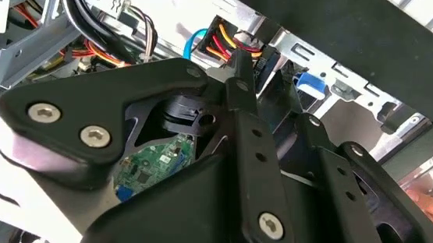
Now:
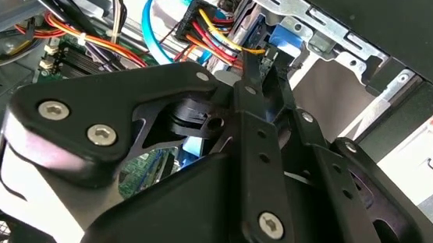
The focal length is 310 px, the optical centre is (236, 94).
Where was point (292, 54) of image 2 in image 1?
[315, 96]
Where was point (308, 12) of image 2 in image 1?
[334, 66]
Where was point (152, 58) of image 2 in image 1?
hidden
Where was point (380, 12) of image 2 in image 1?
[397, 69]
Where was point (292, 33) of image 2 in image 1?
[317, 79]
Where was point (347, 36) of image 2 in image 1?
[367, 86]
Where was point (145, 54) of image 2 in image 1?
hidden
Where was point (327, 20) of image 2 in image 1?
[349, 74]
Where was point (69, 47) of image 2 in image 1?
[100, 63]
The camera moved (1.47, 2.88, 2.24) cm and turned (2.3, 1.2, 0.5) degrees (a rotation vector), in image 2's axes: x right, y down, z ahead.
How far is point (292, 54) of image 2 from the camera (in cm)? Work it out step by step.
Match in image 1: (315, 96)
Lens distortion: small
Corrected for the turn = (315, 96) rotated by (-2.3, -1.2, -0.5) degrees = (308, 108)
Parallax in y = 108 − 54 = 54 px
Pixels from centre = 108 − 94 = 14 px
Depth = (focal length × move down − pixels from centre × move ahead) / parallax = (310 × 2.88 − 14 × 2.24) / 54 = (892.8 − 31.36) / 54 = 861.44 / 54 = 16.0 cm
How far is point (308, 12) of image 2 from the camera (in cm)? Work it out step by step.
Match in image 1: (334, 66)
Lens distortion: small
Corrected for the turn = (334, 66) rotated by (-2.3, -1.2, -0.5) degrees = (326, 78)
Parallax in y = 78 − 12 = 66 px
Pixels from centre = 78 − 94 = -16 px
Depth = (focal length × move down − pixels from centre × move ahead) / parallax = (310 × 2.88 − (-16) × 2.24) / 66 = (892.8 − (-35.84)) / 66 = 928.64 / 66 = 14.1 cm
